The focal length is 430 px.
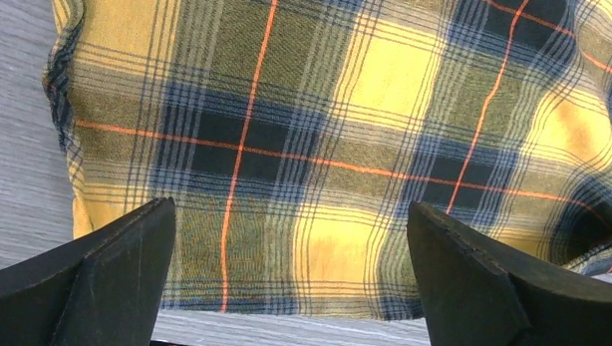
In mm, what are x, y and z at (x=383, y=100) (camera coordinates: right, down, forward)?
(40, -38, 224)

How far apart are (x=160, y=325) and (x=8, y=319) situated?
18.7 centimetres

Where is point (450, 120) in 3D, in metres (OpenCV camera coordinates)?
(0.080, -0.030, 0.241)

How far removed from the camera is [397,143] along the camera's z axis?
0.236 metres

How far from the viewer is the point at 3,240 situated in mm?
195

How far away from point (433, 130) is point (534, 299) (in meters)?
0.177

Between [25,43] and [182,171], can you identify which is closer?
[25,43]

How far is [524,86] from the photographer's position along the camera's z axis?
24.7 cm

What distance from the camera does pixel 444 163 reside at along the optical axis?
250 millimetres

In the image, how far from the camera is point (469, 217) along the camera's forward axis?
0.271m

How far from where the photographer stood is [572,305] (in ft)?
0.206

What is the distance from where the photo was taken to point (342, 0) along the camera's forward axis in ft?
0.651

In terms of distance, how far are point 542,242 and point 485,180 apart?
77mm

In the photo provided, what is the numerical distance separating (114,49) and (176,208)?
0.078 m

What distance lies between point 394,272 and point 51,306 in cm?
21.9

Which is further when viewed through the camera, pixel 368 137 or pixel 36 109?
pixel 368 137

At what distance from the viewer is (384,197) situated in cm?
24.6

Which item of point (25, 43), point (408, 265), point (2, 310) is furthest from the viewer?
point (408, 265)

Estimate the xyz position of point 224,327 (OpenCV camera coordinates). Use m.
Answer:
(-0.047, 0.089, 0.249)

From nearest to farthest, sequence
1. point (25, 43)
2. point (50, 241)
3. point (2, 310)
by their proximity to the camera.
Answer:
1. point (2, 310)
2. point (25, 43)
3. point (50, 241)

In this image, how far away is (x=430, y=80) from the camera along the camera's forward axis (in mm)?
227

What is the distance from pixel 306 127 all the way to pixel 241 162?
0.037 m
